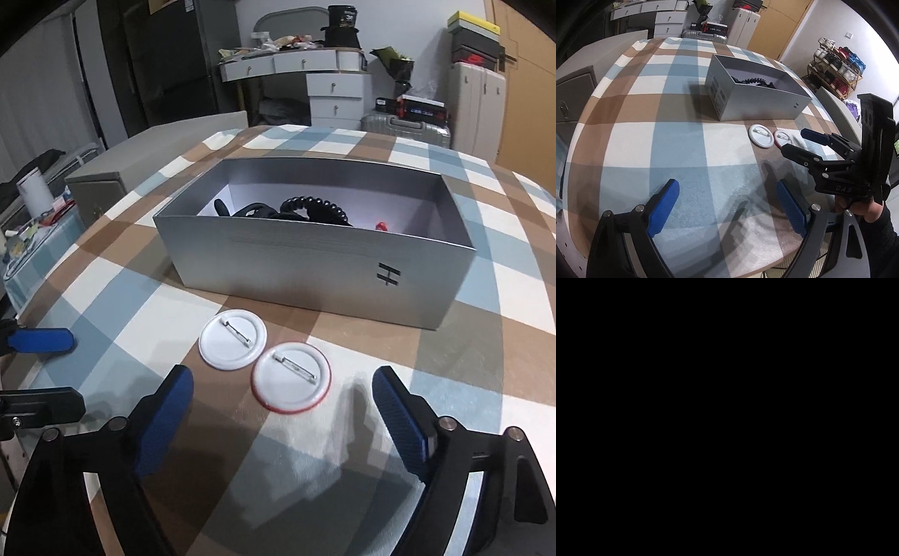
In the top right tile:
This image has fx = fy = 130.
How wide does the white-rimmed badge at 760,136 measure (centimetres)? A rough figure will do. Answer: 4
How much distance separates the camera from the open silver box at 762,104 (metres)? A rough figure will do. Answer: 0.18
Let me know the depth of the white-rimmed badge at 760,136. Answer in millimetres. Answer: 189
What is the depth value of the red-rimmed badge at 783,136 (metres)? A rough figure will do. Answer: 0.21
